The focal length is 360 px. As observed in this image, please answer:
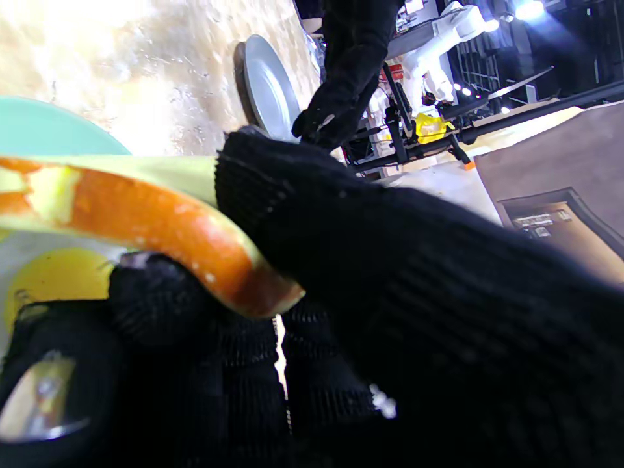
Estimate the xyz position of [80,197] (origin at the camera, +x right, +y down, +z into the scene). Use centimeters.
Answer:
(-5.5, -0.9, 7.8)

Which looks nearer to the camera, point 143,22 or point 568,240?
point 143,22

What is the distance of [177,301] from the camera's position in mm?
73

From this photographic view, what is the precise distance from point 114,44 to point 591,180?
2.914ft

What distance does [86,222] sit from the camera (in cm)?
7.8

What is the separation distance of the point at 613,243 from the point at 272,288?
2.485 ft

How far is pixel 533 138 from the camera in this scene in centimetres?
96.2

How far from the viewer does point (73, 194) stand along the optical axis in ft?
0.257

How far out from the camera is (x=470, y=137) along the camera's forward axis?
110.5 centimetres

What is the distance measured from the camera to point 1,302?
126 millimetres

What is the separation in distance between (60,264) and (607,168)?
966 mm

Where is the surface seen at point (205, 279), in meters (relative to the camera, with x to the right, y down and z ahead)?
(-0.023, 0.010, 0.074)

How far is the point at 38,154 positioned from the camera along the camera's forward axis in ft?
0.537

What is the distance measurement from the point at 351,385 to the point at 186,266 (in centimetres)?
7.5

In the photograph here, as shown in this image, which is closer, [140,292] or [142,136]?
[140,292]

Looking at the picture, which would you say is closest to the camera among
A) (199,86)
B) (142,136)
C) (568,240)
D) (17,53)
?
(17,53)

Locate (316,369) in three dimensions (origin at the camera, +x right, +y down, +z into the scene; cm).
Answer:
(0.1, 4.7, 12.5)

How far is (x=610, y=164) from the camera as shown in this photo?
799 millimetres

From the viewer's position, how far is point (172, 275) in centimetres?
7.3

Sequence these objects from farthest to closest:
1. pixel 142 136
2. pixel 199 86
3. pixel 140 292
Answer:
1. pixel 199 86
2. pixel 142 136
3. pixel 140 292

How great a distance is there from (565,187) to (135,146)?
0.856 m

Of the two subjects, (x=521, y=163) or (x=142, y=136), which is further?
(x=521, y=163)

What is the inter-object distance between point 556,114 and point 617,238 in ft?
1.770
